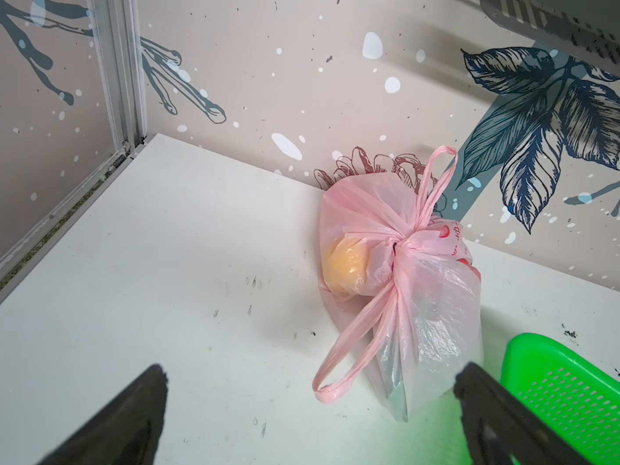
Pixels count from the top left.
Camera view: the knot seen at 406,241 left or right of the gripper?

The knot seen at 406,241? right.

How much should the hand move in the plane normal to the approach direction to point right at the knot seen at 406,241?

It's 122mm right and 111mm down in the gripper's frame.

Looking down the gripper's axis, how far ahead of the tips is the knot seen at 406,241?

248mm forward.

